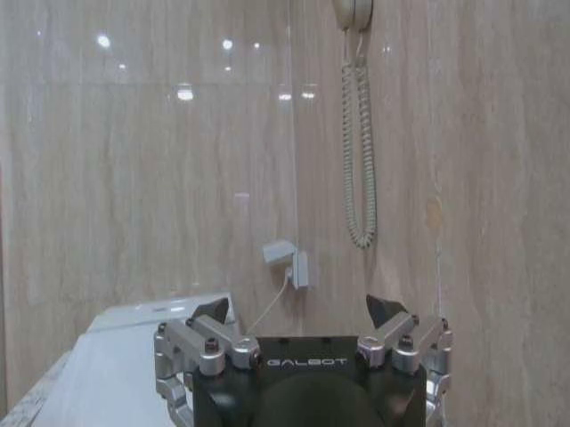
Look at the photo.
The depth of the small wall socket box @ (300, 269) is 101.5cm.
The estimated depth of the surface at (30, 260) from the camera is 101.2cm.
A string stretched from the small wall socket box @ (300, 269) to the surface at (372, 245) would measure 51.6cm.
As the crow flies, the surface at (30, 260) to the surface at (172, 54) is 75.2cm.
Depth-wise, the surface at (351, 326) exceeds the surface at (372, 245) by 11.1cm.
The distance from the surface at (281, 197) to the surface at (70, 184) is 77.5cm.
The surface at (70, 184) lies at roughly 104.2cm from the camera.
The surface at (155, 99) sits 109.7cm from the camera.
